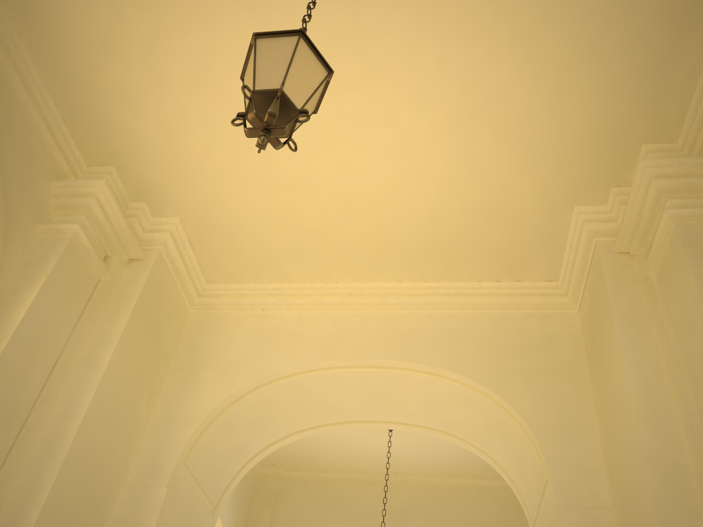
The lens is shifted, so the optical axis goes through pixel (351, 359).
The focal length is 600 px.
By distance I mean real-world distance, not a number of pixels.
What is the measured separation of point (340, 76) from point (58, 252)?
2.92 meters

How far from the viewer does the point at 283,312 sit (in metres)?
7.07

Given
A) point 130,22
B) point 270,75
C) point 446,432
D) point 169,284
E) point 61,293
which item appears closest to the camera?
point 270,75

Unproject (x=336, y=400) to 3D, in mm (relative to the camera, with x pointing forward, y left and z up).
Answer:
(7102, 174, -485)

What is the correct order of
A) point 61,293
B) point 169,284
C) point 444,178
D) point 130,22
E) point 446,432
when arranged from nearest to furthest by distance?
point 130,22, point 61,293, point 444,178, point 169,284, point 446,432

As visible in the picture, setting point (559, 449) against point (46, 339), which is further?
point (559, 449)

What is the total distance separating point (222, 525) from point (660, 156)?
746cm

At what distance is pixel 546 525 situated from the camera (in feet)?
18.6

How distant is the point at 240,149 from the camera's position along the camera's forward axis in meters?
5.73

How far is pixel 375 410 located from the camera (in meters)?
7.24

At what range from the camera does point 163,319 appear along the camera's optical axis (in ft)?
21.6

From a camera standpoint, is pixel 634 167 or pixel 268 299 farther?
pixel 268 299

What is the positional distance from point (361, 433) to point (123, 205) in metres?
4.96

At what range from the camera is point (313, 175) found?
5865 mm

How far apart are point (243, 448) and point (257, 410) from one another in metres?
0.56

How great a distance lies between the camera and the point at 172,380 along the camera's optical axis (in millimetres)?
6608

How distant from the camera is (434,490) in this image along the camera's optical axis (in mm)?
10293

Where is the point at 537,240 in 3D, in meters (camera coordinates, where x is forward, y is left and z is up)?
(6.19, -1.92, 1.22)

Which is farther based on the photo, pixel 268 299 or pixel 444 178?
pixel 268 299

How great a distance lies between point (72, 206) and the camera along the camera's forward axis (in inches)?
225

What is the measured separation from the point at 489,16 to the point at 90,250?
13.2ft

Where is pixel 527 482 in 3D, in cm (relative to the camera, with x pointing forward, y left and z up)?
(625, -183, -128)

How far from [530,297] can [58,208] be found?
491 centimetres
